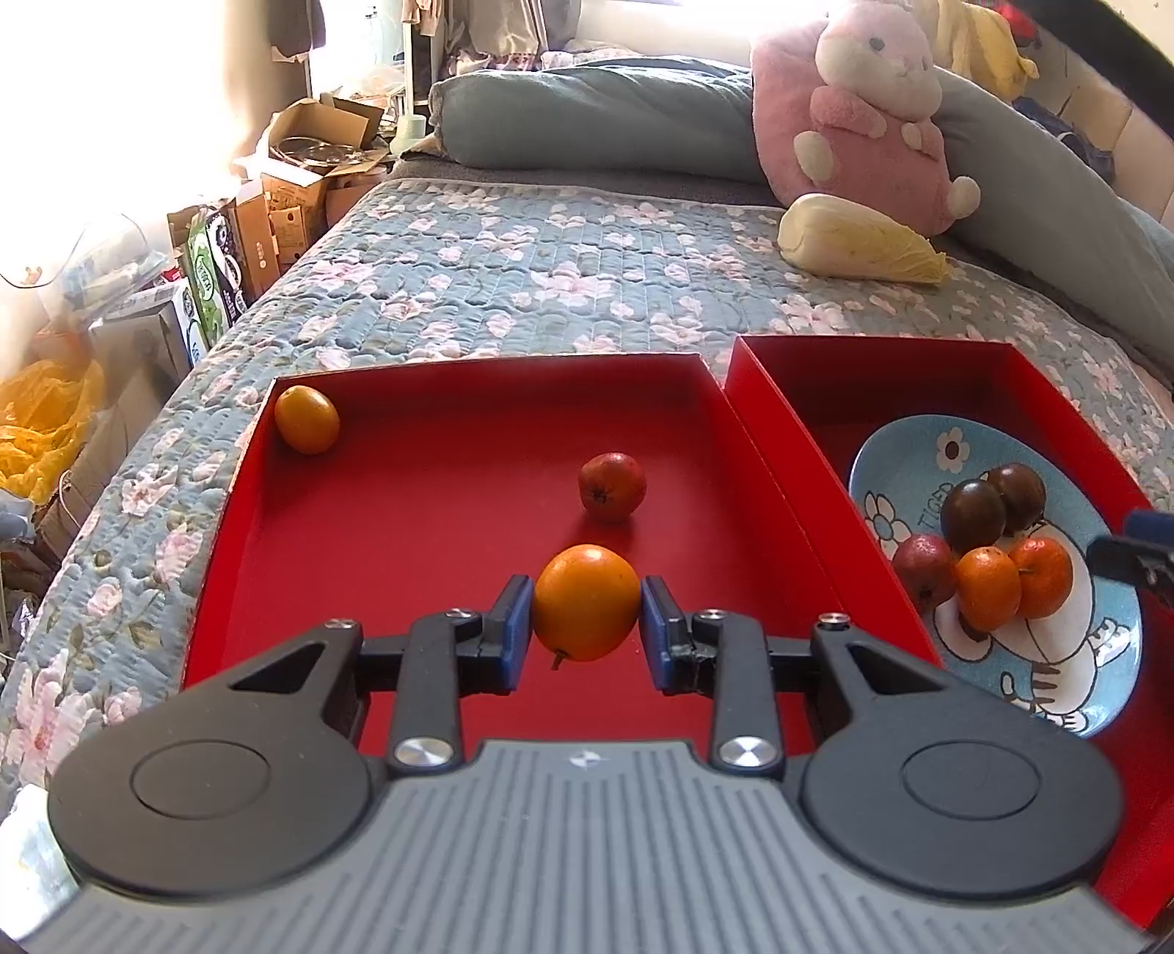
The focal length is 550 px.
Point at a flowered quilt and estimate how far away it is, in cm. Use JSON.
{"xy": [434, 269], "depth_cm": 42.7}
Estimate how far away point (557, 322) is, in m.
0.374
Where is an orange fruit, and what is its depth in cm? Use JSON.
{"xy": [585, 607], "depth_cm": 13.5}
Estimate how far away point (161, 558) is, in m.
0.201
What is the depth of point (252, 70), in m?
1.272
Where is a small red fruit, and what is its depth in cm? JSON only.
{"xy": [613, 485], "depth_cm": 23.4}
